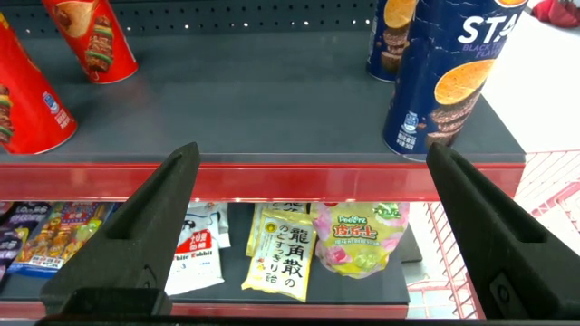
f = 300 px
<question>How far away does the surface at <191, 254> sit from the point where this was shot in m? Roughly is fine. Digits only.</question>
<answer>0.64</answer>
<question>What's the as-the-crow-flies distance from the surface at <254, 234> to the surface at <191, 254> in m? Roughly is fine. Digits only.</question>
<answer>0.14</answer>
<question>Camera distance of the surface at <153, 163> in m? Roughly is fine. Digits only.</question>
<answer>0.27</answer>
<question>How far is the surface at <55, 66> to the surface at <284, 281> in m? Roughly is fine. Digits only.</question>
<answer>0.54</answer>
